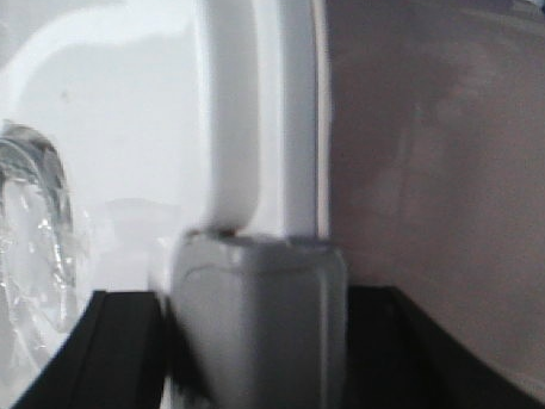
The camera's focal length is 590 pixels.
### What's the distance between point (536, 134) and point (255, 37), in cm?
I'd say 8.7 cm.

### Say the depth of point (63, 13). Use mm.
The depth is 153 mm.

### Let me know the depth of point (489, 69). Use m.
0.146 m.

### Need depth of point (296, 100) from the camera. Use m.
Point (296, 100) sits about 0.098 m away.

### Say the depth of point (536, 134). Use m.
The depth is 0.152 m.

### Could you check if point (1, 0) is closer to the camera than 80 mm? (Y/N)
N.

